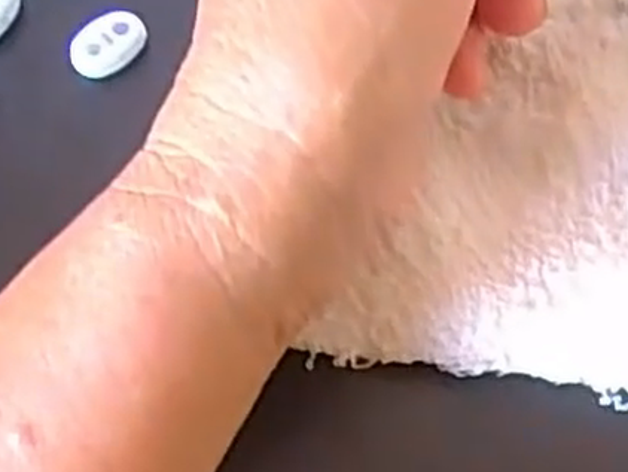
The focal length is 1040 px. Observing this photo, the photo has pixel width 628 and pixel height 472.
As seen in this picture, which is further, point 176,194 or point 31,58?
point 31,58

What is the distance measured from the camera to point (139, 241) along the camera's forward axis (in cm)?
18.8

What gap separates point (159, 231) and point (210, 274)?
12 millimetres

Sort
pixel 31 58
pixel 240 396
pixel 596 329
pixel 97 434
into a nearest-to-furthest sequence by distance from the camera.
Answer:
pixel 97 434 → pixel 240 396 → pixel 596 329 → pixel 31 58

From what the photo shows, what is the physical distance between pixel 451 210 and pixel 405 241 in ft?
0.05

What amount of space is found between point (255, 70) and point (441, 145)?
85 mm

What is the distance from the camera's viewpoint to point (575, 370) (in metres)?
0.24

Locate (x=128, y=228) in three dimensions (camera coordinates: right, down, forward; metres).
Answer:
(-0.034, -0.001, 0.190)

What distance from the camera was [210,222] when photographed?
18.8 cm

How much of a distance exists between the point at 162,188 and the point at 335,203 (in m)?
0.03

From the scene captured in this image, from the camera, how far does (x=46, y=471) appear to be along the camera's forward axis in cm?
18.5

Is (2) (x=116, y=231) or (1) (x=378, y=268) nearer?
(2) (x=116, y=231)

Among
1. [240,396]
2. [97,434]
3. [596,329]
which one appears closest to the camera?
[97,434]

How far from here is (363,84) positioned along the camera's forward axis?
190mm

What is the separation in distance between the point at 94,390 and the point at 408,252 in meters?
0.09

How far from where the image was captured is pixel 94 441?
18.6 centimetres

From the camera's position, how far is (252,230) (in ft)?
0.62

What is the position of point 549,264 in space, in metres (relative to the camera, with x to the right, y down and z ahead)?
(0.055, 0.007, 0.245)

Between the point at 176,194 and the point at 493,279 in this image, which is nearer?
the point at 176,194

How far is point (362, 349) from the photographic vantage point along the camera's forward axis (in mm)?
246

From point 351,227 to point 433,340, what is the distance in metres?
0.05

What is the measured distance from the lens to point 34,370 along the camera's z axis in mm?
187

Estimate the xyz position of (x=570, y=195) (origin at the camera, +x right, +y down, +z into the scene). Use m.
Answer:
(0.063, -0.010, 0.258)
